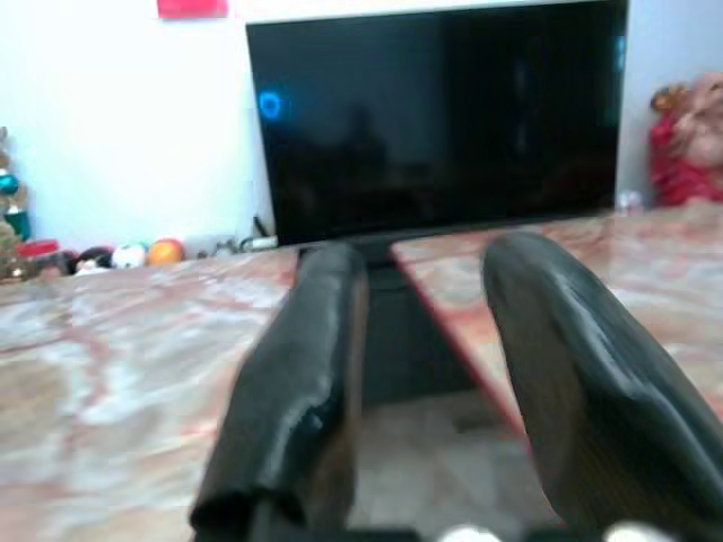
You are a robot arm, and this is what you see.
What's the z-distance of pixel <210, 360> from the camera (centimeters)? 49.9 cm.
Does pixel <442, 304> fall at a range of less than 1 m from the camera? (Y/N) Y.
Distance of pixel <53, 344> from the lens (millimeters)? 581 mm.
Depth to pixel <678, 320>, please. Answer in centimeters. 49.2 cm.
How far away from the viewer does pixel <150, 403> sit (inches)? 16.7 in.
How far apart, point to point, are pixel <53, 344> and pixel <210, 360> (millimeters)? 243 mm.
